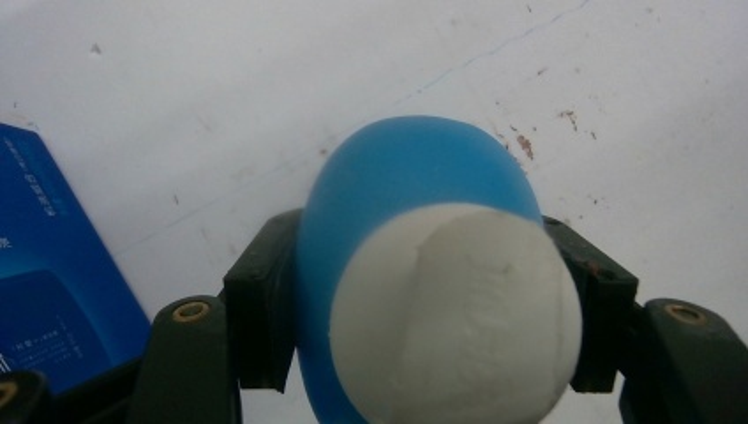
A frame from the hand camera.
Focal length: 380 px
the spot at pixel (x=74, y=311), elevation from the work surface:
5 cm
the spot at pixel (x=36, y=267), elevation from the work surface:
5 cm
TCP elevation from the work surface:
12 cm
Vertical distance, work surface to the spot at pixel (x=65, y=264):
4 cm
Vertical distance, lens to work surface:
24 cm
